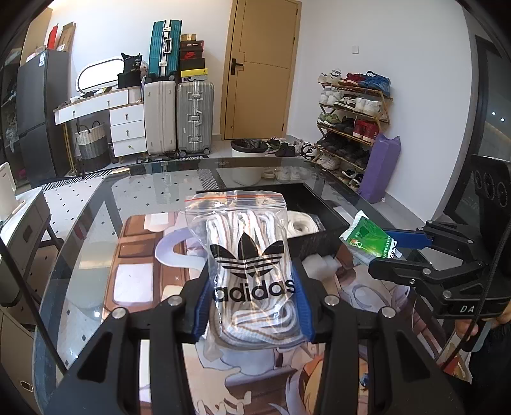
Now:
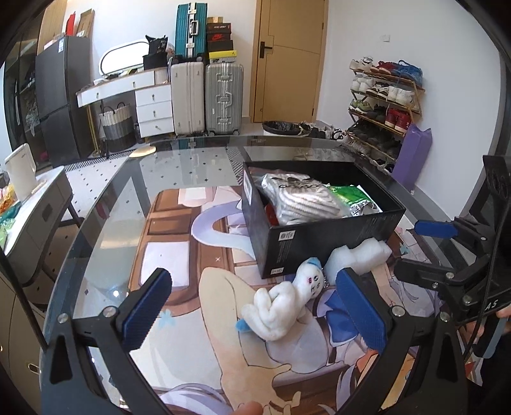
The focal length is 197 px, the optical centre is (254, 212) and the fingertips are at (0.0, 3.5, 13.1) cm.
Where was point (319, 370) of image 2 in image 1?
[267, 373]
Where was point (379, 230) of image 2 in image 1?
[323, 247]
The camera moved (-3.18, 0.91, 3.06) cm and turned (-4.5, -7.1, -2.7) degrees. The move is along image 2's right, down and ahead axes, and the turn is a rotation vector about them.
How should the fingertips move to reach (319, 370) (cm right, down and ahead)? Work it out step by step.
Match in image 1: (267, 373)
Lens distortion: too large to triangulate
Depth ≈ 11.9 cm
Right of the camera ≈ 5.5 cm
Down from the camera ≈ 13.4 cm
From the fingertips = (right, down, depth) - fingertips = (5.5, 13.4, 11.9) - (0.0, 3.5, 13.1) = (5.5, 9.9, -1.2) cm
Would the fingertips close on that exact spot? no
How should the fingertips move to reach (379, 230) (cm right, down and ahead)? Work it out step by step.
Match in image 1: (323, 247)
Lens distortion: too large to triangulate
Depth ≈ 19.2 cm
Right of the camera ≈ 14.4 cm
Down from the camera ≈ 2.2 cm
From the fingertips = (right, down, depth) - fingertips = (14.4, 2.2, 19.2) - (0.0, 3.5, 13.1) = (14.4, -1.3, 6.1) cm
Would the fingertips close on that exact spot? no
